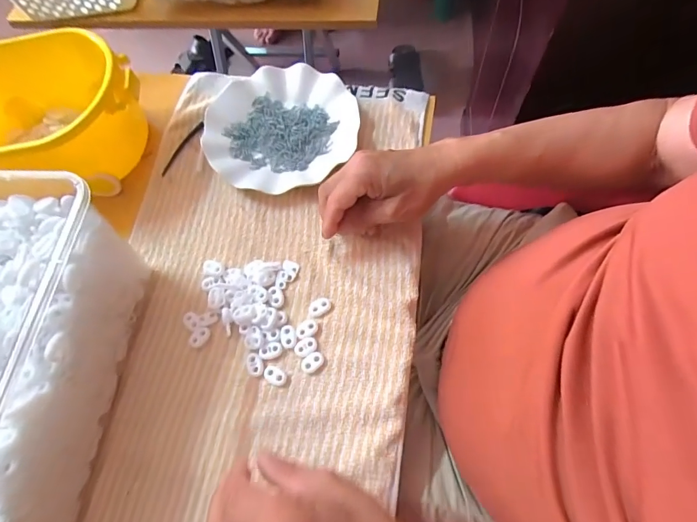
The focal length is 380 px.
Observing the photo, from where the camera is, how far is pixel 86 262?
305mm

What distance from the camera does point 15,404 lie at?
0.861 ft

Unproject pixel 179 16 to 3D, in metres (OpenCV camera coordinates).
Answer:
(-0.257, -0.372, 0.583)

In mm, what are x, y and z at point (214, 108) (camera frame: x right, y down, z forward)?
(-162, -184, 465)

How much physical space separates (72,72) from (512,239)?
22.30 inches

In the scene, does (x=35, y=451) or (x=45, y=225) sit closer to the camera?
(x=35, y=451)

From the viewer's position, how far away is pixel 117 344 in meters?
0.351

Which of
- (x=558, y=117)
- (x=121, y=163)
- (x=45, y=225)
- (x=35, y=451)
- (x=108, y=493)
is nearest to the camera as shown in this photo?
(x=35, y=451)

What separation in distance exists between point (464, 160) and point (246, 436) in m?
0.321

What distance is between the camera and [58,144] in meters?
0.375

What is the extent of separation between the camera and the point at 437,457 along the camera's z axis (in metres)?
0.373

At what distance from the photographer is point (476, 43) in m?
0.981

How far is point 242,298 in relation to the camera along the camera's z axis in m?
0.380

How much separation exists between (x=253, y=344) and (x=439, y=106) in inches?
46.02

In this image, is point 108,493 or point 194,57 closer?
point 108,493

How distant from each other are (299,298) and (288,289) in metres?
0.016

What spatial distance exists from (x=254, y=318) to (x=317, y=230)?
117 mm

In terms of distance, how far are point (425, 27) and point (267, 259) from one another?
1123 mm

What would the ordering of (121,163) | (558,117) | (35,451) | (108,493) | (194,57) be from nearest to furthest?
1. (35,451)
2. (108,493)
3. (558,117)
4. (121,163)
5. (194,57)

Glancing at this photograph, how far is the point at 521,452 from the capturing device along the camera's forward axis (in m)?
0.254

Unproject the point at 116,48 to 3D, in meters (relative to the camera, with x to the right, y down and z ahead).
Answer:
(-0.719, -0.660, 1.191)

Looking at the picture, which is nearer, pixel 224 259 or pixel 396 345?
pixel 396 345

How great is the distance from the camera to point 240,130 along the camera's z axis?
469 mm
